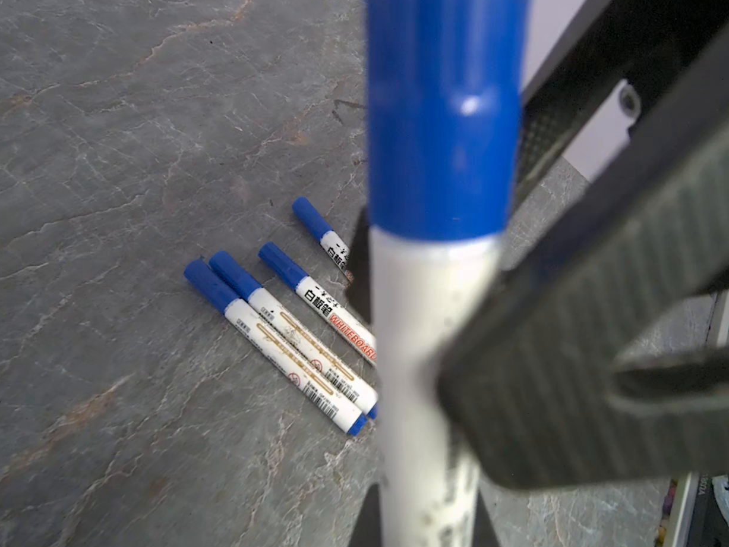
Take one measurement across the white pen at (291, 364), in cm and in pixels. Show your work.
Real span ≈ 13.7 cm
Opposite edges: (188, 265), (360, 429)
Span in the image = √((360 − 188)² + (429 − 265)²) = 238 px
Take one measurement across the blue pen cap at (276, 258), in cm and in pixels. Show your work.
Real span ≈ 3.3 cm
Opposite edges: (263, 245), (299, 281)
Span in the image = √((299 − 263)² + (281 − 245)²) = 51 px
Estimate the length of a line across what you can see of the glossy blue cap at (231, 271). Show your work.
Real span ≈ 3.3 cm
Opposite edges: (214, 255), (253, 292)
Span in the image = √((253 − 214)² + (292 − 255)²) = 54 px
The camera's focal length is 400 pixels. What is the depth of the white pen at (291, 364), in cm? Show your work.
Distance from the camera = focal length × real span ÷ span in the image = 400 × 13.7 ÷ 238 = 23.0 cm
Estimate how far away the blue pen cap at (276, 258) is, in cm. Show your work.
Distance from the camera = focal length × real span ÷ span in the image = 400 × 3.3 ÷ 51 = 25.9 cm
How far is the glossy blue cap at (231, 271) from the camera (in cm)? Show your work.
Distance from the camera = focal length × real span ÷ span in the image = 400 × 3.3 ÷ 54 = 24.4 cm
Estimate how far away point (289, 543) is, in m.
0.20
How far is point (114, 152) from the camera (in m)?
0.27
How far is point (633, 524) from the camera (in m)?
0.28
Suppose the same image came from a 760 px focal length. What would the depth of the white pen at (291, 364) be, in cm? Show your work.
Distance from the camera = focal length × real span ÷ span in the image = 760 × 13.7 ÷ 238 = 43.7 cm
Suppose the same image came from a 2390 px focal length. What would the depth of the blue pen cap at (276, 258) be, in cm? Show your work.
Distance from the camera = focal length × real span ÷ span in the image = 2390 × 3.3 ÷ 51 = 154.6 cm
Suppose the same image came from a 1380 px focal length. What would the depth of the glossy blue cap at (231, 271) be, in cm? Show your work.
Distance from the camera = focal length × real span ÷ span in the image = 1380 × 3.3 ÷ 54 = 84.3 cm
